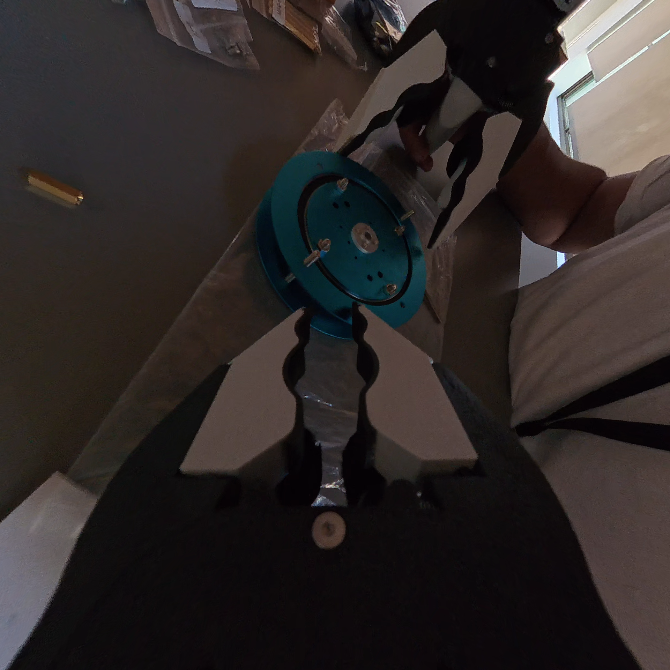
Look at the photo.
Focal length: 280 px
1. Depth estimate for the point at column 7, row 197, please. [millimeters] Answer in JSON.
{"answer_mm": 107}
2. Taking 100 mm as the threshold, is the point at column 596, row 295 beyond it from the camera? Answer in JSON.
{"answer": true}
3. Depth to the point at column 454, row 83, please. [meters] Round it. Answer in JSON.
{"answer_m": 0.20}
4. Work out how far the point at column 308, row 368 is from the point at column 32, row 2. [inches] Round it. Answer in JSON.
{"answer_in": 8}
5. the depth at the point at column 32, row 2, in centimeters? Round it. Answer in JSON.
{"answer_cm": 13}
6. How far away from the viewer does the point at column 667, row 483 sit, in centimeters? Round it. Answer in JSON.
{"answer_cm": 18}
